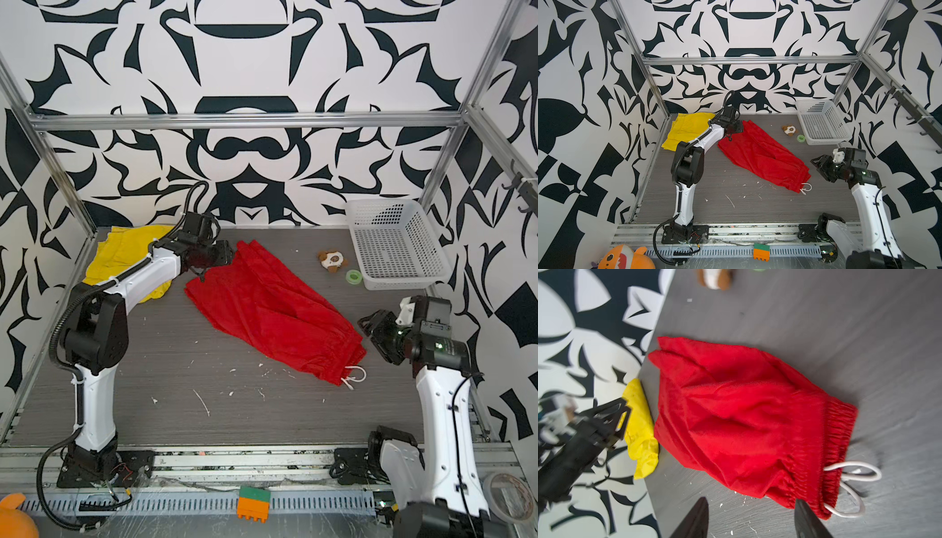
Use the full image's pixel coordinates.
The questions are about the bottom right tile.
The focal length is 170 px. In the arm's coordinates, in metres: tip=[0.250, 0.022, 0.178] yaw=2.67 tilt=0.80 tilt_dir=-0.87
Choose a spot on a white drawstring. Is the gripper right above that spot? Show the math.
White drawstring: at (852, 491)
Where the gripper would land: (838, 435)
Gap right in the picture ≈ 0.017 m
Gap up in the picture ≈ -0.072 m
Picture right, in the arm's axes = (cos(yaw), sin(yaw)) = (cos(2.67), sin(2.67)) = (-0.891, 0.454)
Picture up, in the arm's axes = (-sin(yaw), cos(yaw)) = (-0.454, -0.891)
Move = gap right × picture right + gap up × picture up = 0.017 × (-0.891, 0.454) + (-0.072) × (-0.454, -0.891) = (0.018, 0.072) m
Goal = tip + move = (0.250, 0.022) + (0.018, 0.072) = (0.268, 0.094) m
Length of the move = √(0.018² + 0.072²) = 0.074 m
Lined up (within 0.02 m)? 0.074 ≥ 0.02, so no
